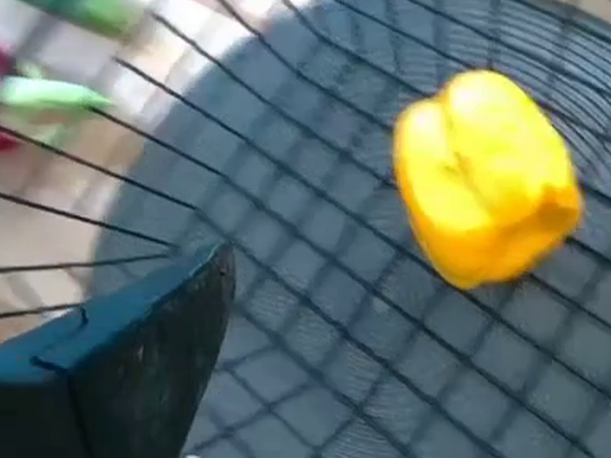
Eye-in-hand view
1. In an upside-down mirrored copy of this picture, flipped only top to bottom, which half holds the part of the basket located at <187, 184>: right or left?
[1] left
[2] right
[1] left
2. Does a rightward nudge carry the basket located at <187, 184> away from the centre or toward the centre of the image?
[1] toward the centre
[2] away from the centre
[1] toward the centre
